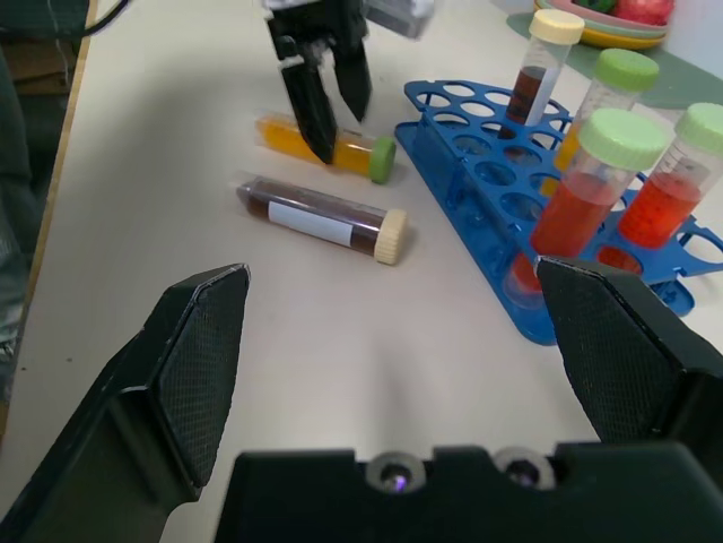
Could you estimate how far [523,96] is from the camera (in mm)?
323

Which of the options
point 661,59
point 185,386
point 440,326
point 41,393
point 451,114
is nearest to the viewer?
point 185,386

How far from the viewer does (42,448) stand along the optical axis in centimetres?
17.8

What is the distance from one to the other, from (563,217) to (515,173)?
8.0 centimetres

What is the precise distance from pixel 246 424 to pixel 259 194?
0.463ft

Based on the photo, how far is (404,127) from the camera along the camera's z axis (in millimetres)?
389

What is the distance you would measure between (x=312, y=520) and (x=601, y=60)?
29.1 centimetres

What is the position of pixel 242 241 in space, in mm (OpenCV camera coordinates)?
(-71, -18, 275)

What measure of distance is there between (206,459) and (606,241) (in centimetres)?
24.4

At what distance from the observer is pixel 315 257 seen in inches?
10.80

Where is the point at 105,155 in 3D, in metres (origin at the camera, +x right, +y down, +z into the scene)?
(-0.181, -0.083, 0.318)

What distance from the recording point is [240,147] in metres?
0.344

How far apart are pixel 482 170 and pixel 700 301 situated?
16.3 cm

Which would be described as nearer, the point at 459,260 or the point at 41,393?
the point at 41,393

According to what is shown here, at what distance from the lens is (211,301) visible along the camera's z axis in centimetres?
8.1

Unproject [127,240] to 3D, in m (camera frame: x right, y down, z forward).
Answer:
(-0.136, -0.018, 0.263)

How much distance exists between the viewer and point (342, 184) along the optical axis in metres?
0.329

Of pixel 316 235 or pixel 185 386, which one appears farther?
pixel 316 235

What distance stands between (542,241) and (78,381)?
0.762 feet

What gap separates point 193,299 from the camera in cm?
7.6

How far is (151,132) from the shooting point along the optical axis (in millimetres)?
345

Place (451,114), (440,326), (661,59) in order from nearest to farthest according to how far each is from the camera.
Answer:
(440,326) → (451,114) → (661,59)

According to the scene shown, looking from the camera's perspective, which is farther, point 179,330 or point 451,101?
point 451,101
